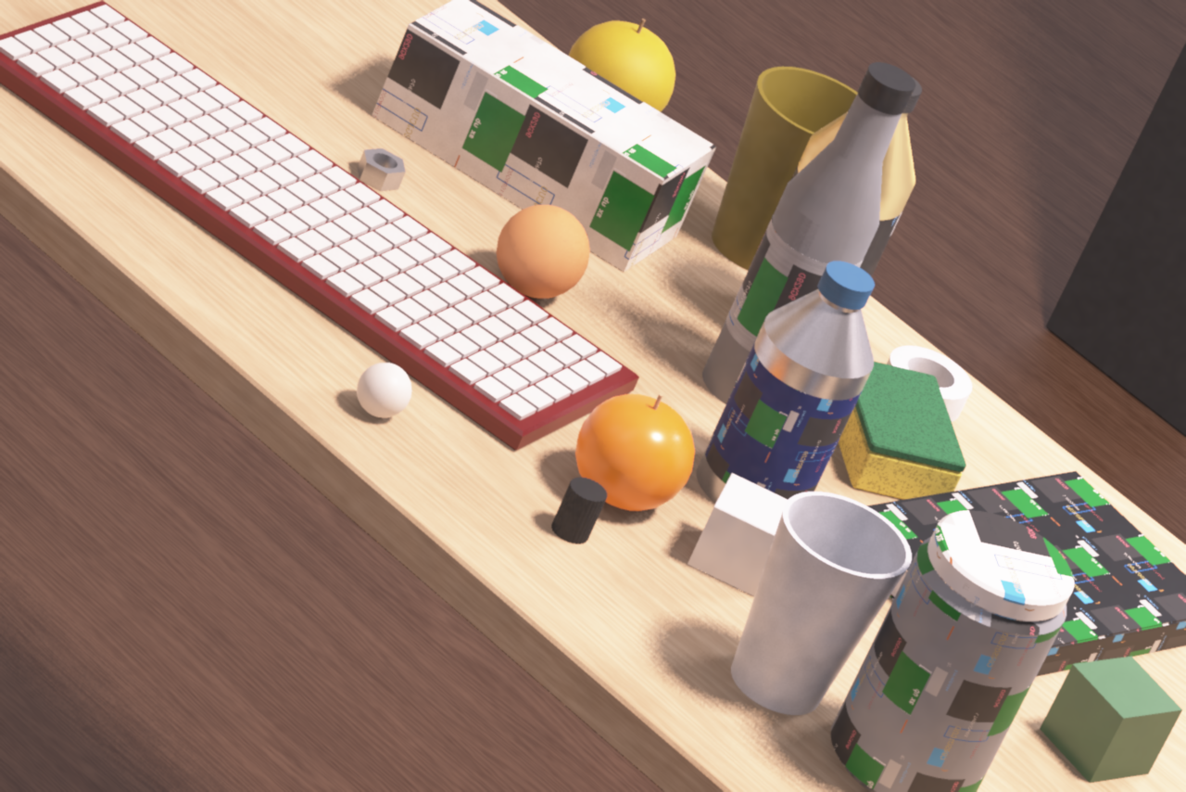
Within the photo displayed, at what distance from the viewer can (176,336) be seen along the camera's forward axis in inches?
116.76

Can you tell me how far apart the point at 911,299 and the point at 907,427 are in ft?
5.706

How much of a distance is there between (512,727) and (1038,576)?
128.4 cm

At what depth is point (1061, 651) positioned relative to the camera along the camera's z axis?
297.9cm

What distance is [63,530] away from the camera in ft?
13.133

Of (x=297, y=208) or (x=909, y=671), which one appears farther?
(x=297, y=208)

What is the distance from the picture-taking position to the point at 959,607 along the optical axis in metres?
2.748

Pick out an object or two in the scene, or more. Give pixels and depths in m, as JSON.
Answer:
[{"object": "jar", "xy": [953, 657], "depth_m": 2.759}, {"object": "ball", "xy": [384, 389], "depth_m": 2.931}]

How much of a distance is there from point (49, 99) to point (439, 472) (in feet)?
1.195

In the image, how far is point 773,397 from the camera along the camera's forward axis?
296.6cm

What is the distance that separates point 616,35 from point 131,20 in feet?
1.062

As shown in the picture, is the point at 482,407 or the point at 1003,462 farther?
the point at 1003,462

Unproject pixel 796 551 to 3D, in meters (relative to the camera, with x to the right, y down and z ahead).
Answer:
(0.111, 0.085, 2.796)

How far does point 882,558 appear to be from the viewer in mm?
2846

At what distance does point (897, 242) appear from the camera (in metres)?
4.909

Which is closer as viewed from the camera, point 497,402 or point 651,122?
point 497,402

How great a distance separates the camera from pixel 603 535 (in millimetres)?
2934

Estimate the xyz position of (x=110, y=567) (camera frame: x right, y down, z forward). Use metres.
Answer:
(-0.374, 0.133, 3.985)
